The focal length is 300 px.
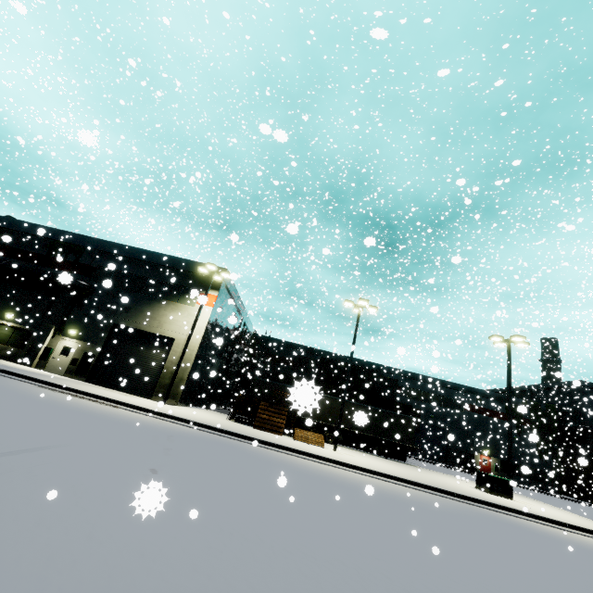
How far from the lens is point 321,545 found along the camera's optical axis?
4852 mm

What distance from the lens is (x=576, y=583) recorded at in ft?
20.9

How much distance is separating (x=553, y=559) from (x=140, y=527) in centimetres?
1041

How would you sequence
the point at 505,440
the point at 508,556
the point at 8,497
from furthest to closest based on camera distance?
1. the point at 505,440
2. the point at 508,556
3. the point at 8,497

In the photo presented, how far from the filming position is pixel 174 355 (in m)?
22.0

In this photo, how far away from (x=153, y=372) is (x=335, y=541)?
20122mm

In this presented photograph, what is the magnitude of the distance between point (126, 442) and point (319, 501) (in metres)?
5.43

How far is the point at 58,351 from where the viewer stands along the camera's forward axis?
22000mm

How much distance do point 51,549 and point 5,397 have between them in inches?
397

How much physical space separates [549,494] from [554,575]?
43.1 metres

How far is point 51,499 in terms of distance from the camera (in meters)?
4.03

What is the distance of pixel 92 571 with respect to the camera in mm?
2889

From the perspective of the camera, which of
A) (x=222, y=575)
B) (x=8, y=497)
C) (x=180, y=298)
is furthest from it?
(x=180, y=298)

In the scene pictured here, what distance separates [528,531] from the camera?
10672 millimetres

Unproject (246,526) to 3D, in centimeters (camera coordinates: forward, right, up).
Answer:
(480, -82, -373)

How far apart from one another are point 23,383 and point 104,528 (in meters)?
15.2

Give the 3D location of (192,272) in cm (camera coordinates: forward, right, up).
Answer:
(2441, -858, 194)

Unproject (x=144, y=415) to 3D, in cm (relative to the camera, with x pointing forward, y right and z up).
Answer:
(1409, -725, -566)

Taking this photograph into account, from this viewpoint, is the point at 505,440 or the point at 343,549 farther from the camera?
the point at 505,440

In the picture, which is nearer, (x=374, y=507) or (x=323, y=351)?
(x=374, y=507)

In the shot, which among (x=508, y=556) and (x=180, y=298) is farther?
(x=180, y=298)

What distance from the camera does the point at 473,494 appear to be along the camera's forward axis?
14.9 m

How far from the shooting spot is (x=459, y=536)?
7.63 metres
